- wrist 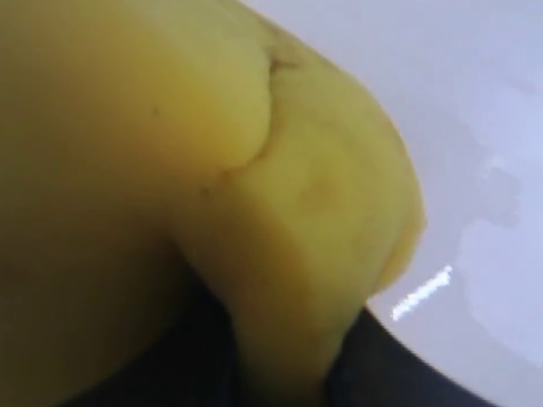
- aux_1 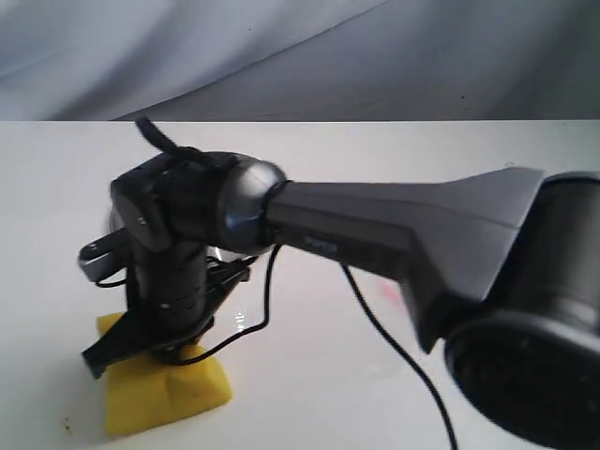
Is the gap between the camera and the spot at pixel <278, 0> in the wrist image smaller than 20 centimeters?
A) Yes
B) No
A
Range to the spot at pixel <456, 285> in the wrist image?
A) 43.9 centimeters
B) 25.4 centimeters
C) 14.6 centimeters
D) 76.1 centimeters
C
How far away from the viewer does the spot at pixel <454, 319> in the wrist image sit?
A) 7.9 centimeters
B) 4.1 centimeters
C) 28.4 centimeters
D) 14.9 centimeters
D
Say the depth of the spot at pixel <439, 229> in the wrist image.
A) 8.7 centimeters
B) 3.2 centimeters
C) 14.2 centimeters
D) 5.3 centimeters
C
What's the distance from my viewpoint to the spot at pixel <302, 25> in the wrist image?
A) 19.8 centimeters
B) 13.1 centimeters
B
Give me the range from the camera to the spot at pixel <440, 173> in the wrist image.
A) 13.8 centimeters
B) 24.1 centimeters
A
